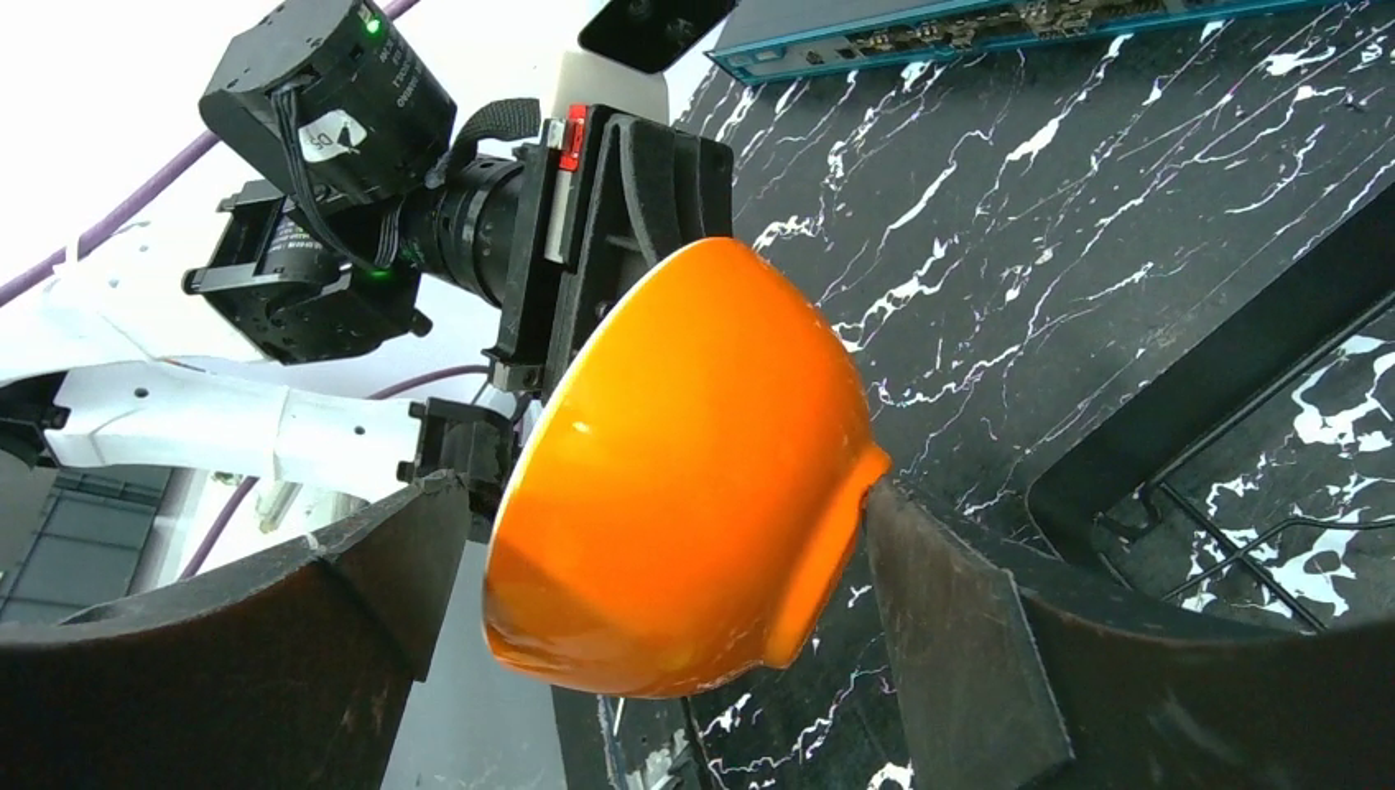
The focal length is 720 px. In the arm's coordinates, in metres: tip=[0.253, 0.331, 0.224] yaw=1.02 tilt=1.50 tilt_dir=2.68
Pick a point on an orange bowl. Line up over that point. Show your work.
Orange bowl: at (699, 468)
Where the gripper would land: (1092, 648)
Offset right in the picture: about 0.019 m (measured in the arm's xy plane; from this camera angle, the point appears left of the landing spot)
Offset up in the picture: about -0.007 m (measured in the arm's xy plane; from this camera angle, the point appears above the landing spot)
Picture right, in the arm's axes = (cos(yaw), sin(yaw)) = (cos(1.02), sin(1.02)) = (0.523, 0.852)
Picture up, in the arm's axes = (-sin(yaw), cos(yaw)) = (-0.852, 0.523)
Move = offset right * picture right + offset up * picture up = 0.019 * (0.523, 0.852) + (-0.007) * (-0.852, 0.523) = (0.016, 0.013) m
Target = tip + move = (0.253, 0.331) + (0.016, 0.013) = (0.269, 0.344) m
Length of the move = sqrt(0.016^2 + 0.013^2) = 0.021 m
Already lined up (within 0.02 m)? 0.021 >= 0.02, so no
